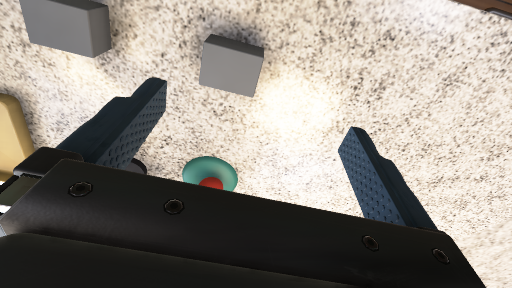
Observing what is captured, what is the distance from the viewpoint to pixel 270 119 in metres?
0.435

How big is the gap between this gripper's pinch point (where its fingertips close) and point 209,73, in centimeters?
21.5

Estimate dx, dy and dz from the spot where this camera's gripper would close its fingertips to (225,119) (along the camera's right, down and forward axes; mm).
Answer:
(-55, -27, 286)

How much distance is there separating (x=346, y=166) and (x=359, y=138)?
18 millimetres

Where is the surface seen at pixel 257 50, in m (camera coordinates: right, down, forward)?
(0.002, -0.129, 0.345)

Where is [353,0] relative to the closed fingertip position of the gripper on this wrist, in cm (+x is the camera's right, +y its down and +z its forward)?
(12.7, -17.4, 17.7)

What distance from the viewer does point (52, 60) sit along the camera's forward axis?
0.386 meters

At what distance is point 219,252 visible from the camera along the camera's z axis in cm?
5.2

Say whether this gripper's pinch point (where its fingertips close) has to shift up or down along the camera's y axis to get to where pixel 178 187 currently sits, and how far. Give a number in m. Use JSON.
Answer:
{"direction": "down", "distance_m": 0.027}

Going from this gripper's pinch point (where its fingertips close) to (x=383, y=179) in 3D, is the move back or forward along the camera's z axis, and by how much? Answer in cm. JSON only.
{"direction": "back", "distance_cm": 3.8}

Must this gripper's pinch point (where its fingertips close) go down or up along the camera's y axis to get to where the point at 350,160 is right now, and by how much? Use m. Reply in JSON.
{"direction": "down", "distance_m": 0.025}

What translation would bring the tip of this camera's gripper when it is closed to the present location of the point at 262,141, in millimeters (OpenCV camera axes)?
(10, 11, 311)

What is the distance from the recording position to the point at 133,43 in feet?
1.209

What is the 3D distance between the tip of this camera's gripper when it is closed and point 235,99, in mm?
272

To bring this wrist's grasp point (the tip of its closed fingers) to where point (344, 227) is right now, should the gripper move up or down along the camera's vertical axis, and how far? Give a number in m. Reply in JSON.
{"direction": "down", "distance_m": 0.038}

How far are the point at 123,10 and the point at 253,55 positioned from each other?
193mm

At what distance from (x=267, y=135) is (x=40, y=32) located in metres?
0.348

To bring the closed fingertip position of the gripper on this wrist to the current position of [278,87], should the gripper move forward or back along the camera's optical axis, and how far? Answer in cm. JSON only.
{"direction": "forward", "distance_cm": 24.9}

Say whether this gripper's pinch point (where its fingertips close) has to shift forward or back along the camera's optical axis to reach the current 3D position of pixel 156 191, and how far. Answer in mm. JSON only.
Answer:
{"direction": "back", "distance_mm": 91}

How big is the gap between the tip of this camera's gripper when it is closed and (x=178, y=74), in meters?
0.288
